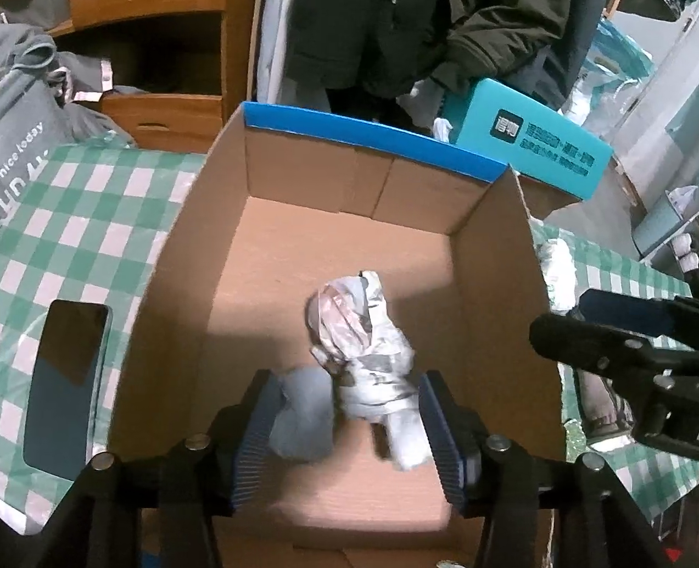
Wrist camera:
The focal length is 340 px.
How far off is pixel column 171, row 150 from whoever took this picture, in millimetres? 721 mm
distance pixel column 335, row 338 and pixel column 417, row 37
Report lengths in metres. 0.484 m
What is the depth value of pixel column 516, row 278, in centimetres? 22.3 cm
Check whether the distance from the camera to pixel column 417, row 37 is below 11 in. no
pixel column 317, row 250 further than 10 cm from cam yes
